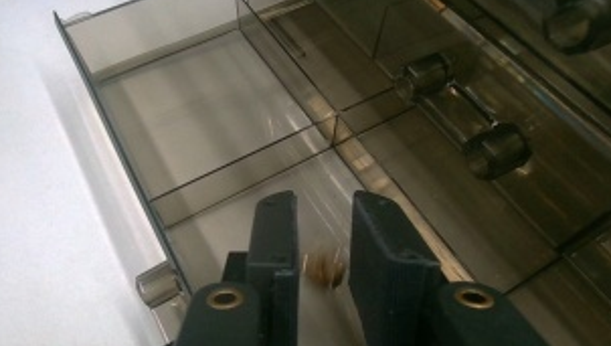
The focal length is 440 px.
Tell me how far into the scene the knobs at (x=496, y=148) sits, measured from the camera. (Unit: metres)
0.098m

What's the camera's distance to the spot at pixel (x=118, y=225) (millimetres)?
140mm

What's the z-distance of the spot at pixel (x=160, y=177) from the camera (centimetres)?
15.0cm

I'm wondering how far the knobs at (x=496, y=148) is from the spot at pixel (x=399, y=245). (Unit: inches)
1.5in

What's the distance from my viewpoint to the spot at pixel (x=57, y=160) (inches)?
6.0in

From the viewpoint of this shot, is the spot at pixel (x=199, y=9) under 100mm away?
no

